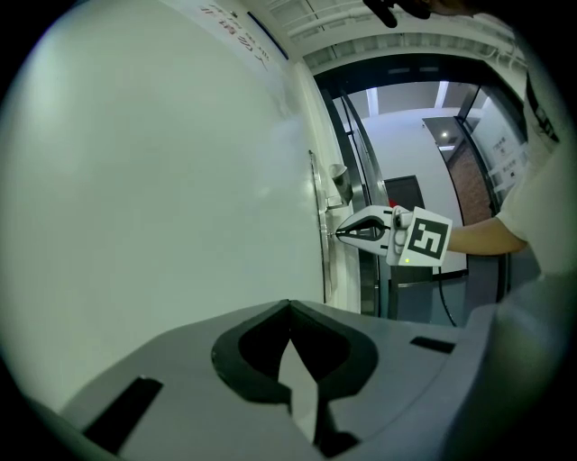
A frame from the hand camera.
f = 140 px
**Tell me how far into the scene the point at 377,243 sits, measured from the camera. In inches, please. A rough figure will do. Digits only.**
9

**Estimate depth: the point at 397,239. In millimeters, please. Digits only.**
199

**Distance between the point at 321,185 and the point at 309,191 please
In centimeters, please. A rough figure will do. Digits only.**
5

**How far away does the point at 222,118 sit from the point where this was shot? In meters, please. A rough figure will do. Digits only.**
0.09

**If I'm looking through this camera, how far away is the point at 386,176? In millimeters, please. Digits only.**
2644

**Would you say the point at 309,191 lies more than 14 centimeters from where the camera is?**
yes

